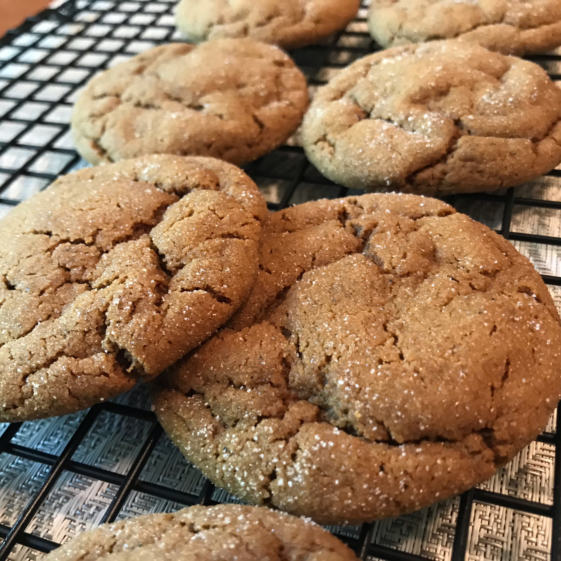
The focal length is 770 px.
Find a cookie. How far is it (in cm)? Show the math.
Pixel: (192, 102)
Edges: (71, 119), (307, 89)
Apparent size = √((307 - 71)² + (119 - 89)²) = 238 px
Physical size ≈ 7.3 cm
Distance = focal length × physical size / apparent size = 770 × 7.3 / 238 = 23.6 cm
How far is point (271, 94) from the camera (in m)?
0.24
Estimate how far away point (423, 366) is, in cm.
16.9
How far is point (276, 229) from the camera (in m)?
0.20
